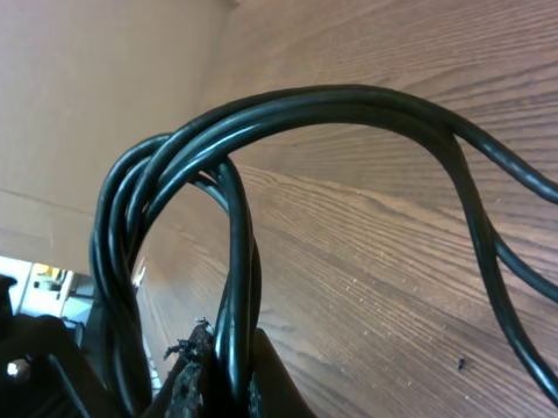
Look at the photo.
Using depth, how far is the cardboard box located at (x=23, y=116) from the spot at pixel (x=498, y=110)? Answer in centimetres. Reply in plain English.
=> The distance separating the cardboard box located at (x=23, y=116) and the spot at pixel (x=498, y=110) is roughly 87.2 centimetres.
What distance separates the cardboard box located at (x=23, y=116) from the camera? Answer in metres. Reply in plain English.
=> Relative to the camera, the cardboard box located at (x=23, y=116) sits at a depth of 0.769 metres.
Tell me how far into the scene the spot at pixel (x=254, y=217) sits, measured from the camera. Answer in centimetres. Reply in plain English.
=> The spot at pixel (x=254, y=217) sits 55.3 centimetres from the camera.
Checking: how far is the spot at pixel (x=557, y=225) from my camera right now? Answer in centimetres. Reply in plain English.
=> Looking through the camera, the spot at pixel (x=557, y=225) is about 24.4 centimetres away.
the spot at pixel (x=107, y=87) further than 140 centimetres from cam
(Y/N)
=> N
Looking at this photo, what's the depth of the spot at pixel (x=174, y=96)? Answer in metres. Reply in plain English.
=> The spot at pixel (x=174, y=96) appears at a camera distance of 0.925 metres.
